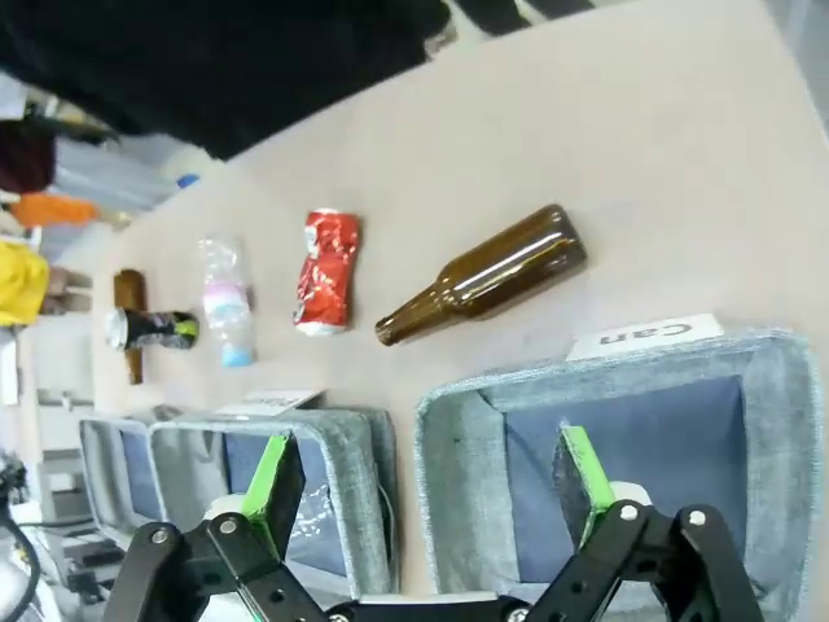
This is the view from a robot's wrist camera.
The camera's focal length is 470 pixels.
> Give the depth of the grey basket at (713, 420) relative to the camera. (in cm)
29.7 centimetres
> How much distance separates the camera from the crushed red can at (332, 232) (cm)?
45.7 centimetres
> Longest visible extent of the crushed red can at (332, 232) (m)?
0.124 metres
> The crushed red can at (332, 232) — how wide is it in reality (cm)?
4.9 centimetres
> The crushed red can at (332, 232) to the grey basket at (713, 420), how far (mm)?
383 millimetres
